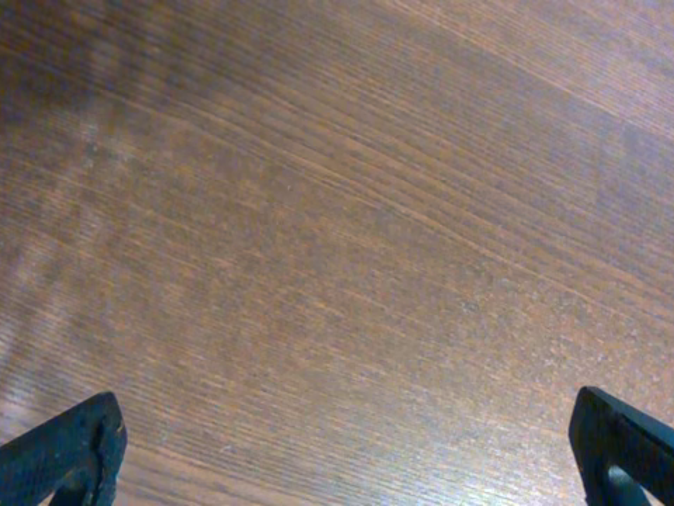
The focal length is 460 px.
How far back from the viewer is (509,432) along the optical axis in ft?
0.744

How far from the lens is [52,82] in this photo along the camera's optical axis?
0.713 ft

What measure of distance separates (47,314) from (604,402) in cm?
21.8

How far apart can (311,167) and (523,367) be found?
0.149 m

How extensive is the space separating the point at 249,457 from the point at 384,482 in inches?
2.57

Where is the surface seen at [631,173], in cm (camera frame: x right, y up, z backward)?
(16.6, 4.5, -25.0)

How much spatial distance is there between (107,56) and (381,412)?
217 mm

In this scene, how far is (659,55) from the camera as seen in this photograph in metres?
0.260

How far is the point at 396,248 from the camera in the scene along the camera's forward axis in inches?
9.03

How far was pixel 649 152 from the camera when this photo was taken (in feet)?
0.830

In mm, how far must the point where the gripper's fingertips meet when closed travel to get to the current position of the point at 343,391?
128

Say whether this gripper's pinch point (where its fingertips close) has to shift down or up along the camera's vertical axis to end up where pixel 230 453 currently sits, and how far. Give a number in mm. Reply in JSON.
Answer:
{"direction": "down", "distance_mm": 58}

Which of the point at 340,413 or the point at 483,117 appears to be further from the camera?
the point at 483,117

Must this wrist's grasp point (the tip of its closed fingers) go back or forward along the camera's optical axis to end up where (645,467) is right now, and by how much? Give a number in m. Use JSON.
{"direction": "back", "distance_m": 0.025}

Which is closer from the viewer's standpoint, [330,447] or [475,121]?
[330,447]

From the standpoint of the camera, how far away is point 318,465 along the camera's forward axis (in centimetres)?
21.4

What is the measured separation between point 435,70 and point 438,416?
0.179 meters

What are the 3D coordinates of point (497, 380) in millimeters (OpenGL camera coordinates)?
(82, -65, -229)

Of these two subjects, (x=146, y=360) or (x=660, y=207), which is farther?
(x=660, y=207)

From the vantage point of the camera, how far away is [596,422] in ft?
0.278

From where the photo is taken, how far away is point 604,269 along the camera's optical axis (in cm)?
24.2

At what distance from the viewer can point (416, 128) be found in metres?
0.237

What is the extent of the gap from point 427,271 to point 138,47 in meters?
0.180

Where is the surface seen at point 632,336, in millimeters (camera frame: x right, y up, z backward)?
(161, -45, -240)

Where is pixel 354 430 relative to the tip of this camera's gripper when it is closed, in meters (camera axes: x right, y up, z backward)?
(0.006, -0.051, -0.123)
